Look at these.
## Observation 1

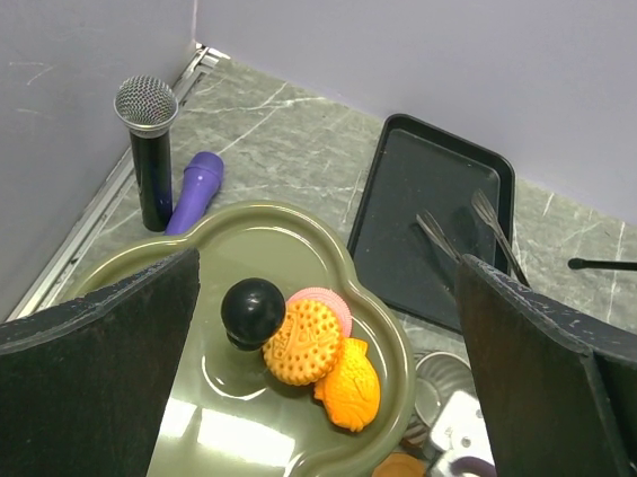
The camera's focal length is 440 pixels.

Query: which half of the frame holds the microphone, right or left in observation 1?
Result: left
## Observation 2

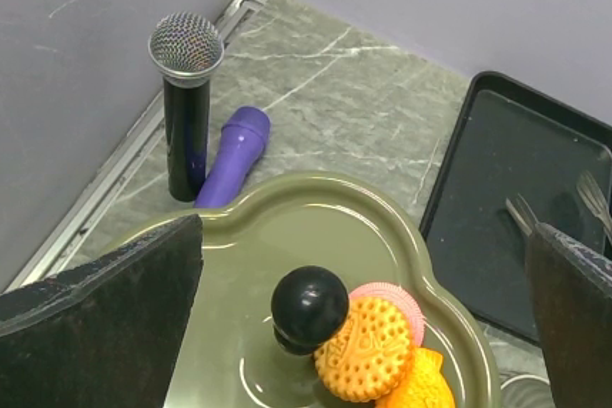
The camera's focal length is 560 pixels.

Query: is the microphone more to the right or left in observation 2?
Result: left
